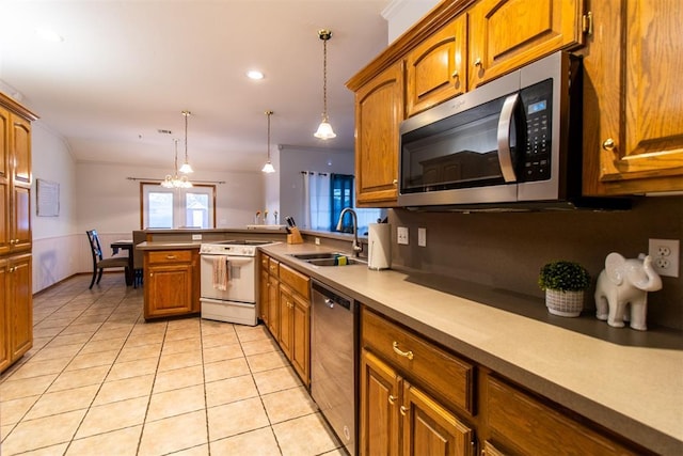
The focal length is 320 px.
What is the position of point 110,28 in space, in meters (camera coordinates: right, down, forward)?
(-1.73, -1.49, 2.42)

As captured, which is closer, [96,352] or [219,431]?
[219,431]

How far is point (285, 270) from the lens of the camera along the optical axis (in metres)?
2.57

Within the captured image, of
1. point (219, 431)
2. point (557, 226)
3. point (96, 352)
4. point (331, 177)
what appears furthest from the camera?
point (331, 177)

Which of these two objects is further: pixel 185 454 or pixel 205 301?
pixel 205 301

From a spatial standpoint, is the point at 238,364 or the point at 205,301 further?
the point at 205,301

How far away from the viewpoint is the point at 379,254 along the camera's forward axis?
2.02m

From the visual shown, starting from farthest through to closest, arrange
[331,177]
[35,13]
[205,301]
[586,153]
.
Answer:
1. [331,177]
2. [205,301]
3. [35,13]
4. [586,153]

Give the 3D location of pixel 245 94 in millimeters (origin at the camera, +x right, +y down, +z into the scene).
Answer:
(-1098, -1534, 3717)

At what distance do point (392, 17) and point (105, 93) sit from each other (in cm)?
341

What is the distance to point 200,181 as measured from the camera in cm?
758

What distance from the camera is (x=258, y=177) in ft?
26.5

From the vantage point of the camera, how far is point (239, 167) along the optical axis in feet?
25.3

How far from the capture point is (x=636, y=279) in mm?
896

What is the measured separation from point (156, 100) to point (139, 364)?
3015 millimetres

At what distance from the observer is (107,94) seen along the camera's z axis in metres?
3.75

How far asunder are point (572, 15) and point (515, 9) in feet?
0.72

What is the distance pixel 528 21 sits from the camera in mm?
1025

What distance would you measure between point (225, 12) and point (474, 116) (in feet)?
6.49

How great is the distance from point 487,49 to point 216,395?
98.0 inches

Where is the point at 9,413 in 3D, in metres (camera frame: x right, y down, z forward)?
(-2.04, 1.14, 1.98)

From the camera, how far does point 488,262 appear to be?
1507 millimetres

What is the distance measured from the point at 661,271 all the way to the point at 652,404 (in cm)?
56
